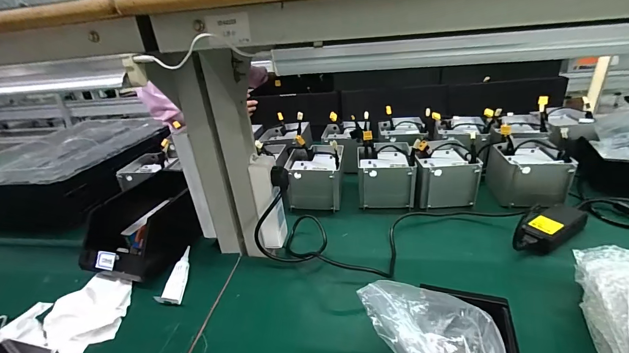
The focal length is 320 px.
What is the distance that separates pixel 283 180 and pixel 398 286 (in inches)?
10.36

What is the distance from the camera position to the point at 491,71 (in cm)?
102.1

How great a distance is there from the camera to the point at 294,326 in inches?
18.68

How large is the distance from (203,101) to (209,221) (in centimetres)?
22.8

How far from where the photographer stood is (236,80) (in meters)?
0.477

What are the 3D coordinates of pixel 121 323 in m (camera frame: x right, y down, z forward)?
(-0.305, 0.232, 0.499)

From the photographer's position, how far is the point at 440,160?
75.6 centimetres

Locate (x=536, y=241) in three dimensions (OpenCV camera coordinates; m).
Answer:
(0.393, 0.115, 0.560)

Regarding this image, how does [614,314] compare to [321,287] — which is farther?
[321,287]

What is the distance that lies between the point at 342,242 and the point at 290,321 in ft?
0.650

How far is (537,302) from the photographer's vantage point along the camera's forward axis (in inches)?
18.82

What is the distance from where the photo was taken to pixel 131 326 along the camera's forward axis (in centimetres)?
49.1

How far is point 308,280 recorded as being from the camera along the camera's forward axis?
1.809ft

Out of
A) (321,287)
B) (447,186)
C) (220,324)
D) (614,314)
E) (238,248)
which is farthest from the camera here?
(447,186)

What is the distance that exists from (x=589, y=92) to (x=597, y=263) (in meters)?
0.809

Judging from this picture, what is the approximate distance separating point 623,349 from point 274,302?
0.432m

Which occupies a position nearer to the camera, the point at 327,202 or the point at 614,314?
the point at 614,314

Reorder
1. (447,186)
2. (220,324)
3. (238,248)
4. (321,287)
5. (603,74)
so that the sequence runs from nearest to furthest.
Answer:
(220,324)
(321,287)
(238,248)
(447,186)
(603,74)

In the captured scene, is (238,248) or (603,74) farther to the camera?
(603,74)

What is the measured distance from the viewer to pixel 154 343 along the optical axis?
1.492 feet

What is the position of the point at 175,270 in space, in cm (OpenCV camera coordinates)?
(-25.3, 17.2, 57.3)

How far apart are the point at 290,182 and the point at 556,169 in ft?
1.838

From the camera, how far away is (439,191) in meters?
0.689
